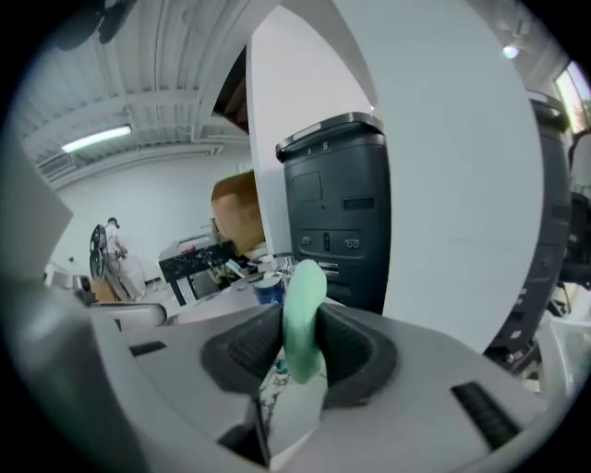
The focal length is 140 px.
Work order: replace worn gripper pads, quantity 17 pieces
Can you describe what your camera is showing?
A fisheye view shows my dark gripper fingers around a pale green rounded object, with a large dark plastic bin-like object, white panels, a cardboard box and a person near a black fan in the background.
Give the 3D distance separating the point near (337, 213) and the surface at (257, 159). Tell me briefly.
Estimated: 65.8 centimeters.
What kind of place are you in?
I'm in an indoor workshop or warehouse-like room with white walls and a white beamed ceiling.
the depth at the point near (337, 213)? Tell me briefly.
Around 55.5 centimeters.
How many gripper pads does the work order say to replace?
The work order says to replace 17 gripper pads.
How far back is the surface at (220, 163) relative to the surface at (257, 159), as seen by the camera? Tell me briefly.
Estimated 217.4 centimeters.
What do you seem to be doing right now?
I seem to be holding a pale green object in my gripper, perhaps to move it somewhere.
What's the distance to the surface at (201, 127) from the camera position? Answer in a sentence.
It's about 180.6 centimeters away.
